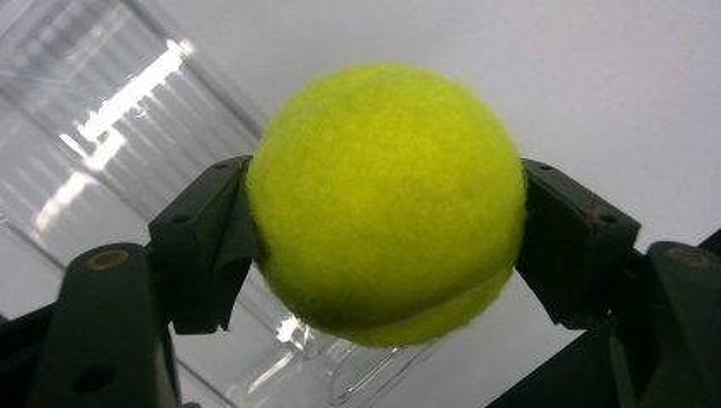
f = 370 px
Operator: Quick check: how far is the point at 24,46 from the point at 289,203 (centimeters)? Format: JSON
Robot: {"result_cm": 21.5}
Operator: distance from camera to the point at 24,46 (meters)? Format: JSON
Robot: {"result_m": 0.195}
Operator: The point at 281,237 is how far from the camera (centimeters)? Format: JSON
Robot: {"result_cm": 8.4}
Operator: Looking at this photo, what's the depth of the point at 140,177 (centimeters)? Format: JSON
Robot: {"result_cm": 21.2}
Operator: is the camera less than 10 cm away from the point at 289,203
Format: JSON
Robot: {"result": true}
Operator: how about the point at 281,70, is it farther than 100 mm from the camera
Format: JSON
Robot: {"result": true}
